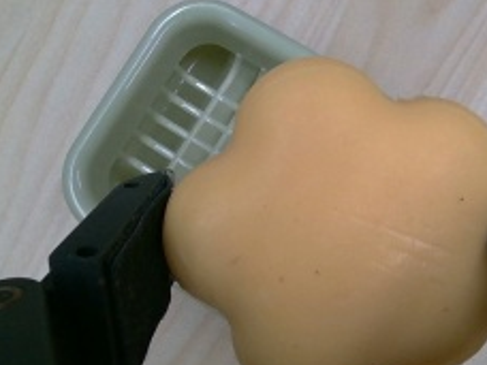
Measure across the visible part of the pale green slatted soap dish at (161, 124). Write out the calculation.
Real size ≈ 8.4 cm
Edges: (71, 207), (253, 18)
Apparent size = √((253 − 71)² + (207 − 18)²) = 262 px
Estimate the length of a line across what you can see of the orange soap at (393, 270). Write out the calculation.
Real size ≈ 5.9 cm
Edges: (227, 145), (485, 339)
Apparent size = √((485 − 227)² + (339 − 145)²) = 323 px
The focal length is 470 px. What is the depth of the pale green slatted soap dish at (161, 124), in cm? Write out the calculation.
Depth = focal length × real size ÷ apparent size = 470 × 8.4 ÷ 262 = 15.1 cm
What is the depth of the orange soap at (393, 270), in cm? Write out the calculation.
Depth = focal length × real size ÷ apparent size = 470 × 5.9 ÷ 323 = 8.6 cm
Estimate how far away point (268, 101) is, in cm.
8.3
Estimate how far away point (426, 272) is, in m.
0.079
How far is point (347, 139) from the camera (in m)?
0.081
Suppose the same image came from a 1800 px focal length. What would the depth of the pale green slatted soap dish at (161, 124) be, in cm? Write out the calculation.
Depth = focal length × real size ÷ apparent size = 1800 × 8.4 ÷ 262 = 57.7 cm
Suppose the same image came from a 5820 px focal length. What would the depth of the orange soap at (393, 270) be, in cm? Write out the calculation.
Depth = focal length × real size ÷ apparent size = 5820 × 5.9 ÷ 323 = 106.3 cm
